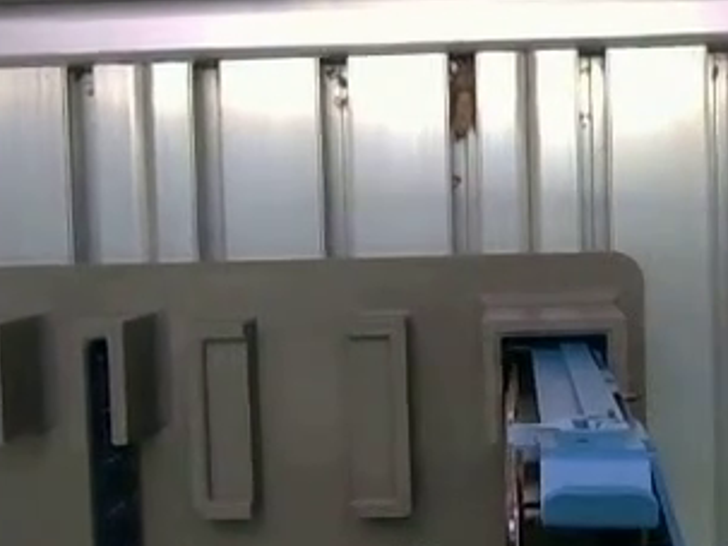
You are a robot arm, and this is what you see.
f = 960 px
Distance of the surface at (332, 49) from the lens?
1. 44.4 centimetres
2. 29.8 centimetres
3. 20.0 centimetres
2
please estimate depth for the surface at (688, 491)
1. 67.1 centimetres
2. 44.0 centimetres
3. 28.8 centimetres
3
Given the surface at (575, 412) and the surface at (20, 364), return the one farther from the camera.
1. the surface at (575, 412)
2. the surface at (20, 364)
2
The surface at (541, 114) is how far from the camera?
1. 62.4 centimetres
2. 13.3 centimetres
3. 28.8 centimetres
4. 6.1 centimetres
3
